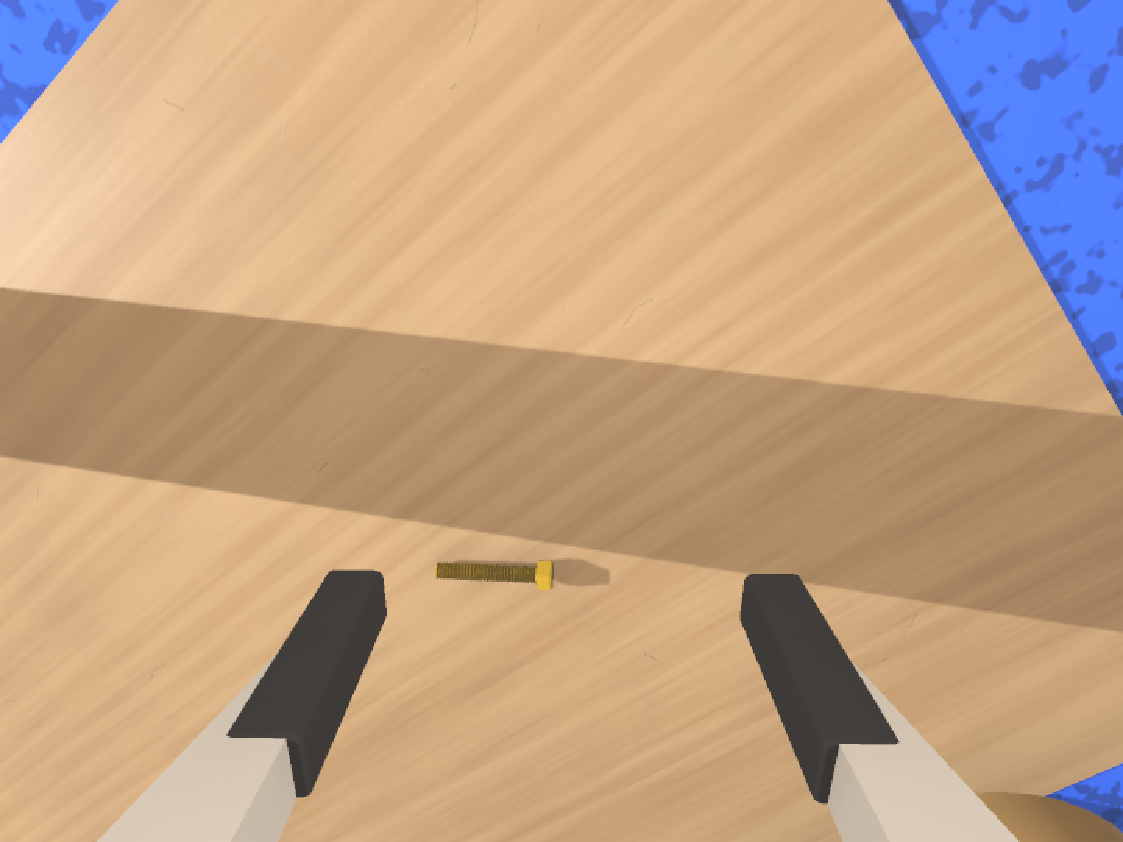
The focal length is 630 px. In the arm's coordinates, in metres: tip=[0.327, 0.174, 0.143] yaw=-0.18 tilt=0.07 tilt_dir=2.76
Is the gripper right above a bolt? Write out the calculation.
Bolt: pixel (498, 573)
Spot straight below the gripper: (579, 462)
Gap right in the picture ≈ -0.023 m
Gap up in the picture ≈ -0.033 m
Picture right, in the arm's axes = (cos(yaw), sin(yaw)) = (cos(-0.18), sin(-0.18)) = (0.984, -0.179)
Picture up, in the arm's axes = (-sin(yaw), cos(yaw)) = (0.179, 0.984)
Move = gap right * picture right + gap up * picture up = -0.023 * (0.984, -0.179) + (-0.033) * (0.179, 0.984) = (-0.029, -0.028) m
New position = tip + move = (0.327, 0.174) + (-0.029, -0.028) = (0.298, 0.146) m
Length of the move = sqrt((-0.029)^2 + (-0.028)^2) = 0.040 m
Lined up (within 0.02 m)? 0.040 >= 0.02, so no
